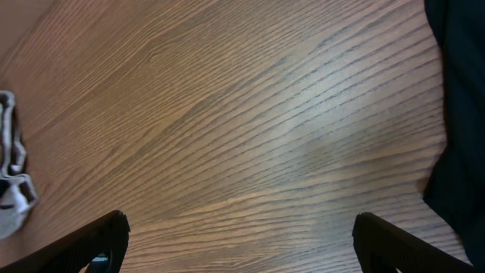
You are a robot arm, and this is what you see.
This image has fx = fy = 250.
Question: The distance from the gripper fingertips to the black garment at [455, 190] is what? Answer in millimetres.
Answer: about 196 mm

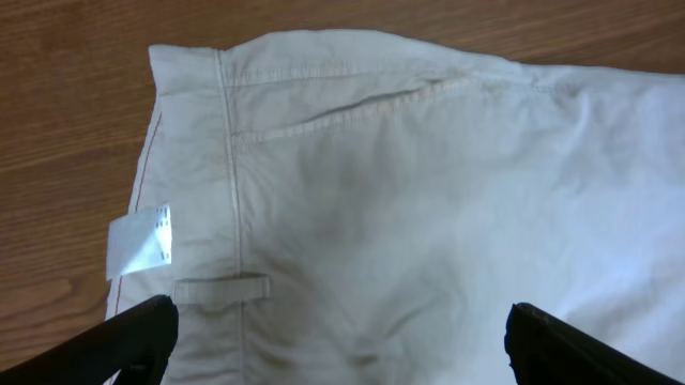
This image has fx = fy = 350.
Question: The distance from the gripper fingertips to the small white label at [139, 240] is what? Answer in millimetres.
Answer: about 164 mm

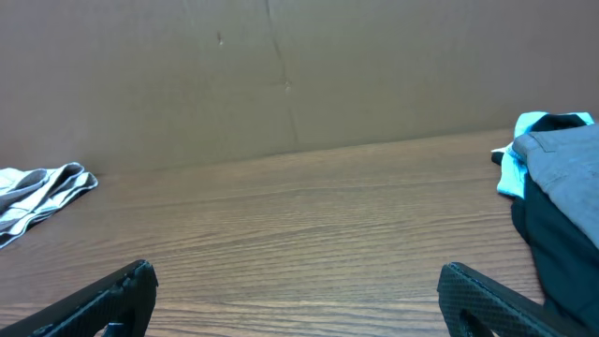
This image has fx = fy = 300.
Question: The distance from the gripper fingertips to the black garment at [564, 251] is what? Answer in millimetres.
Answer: about 306 mm

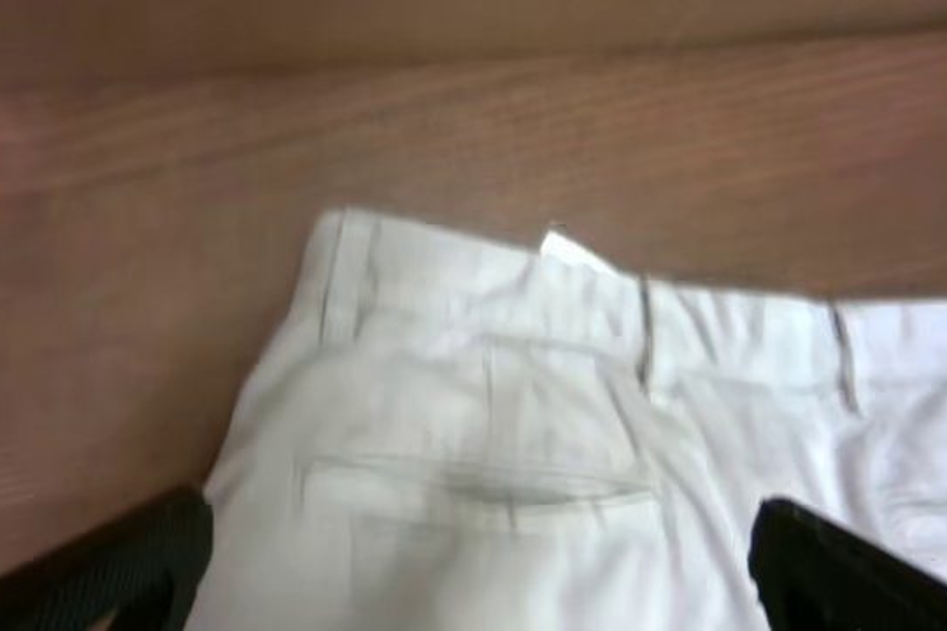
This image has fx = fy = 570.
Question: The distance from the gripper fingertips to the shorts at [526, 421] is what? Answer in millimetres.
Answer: about 151 mm

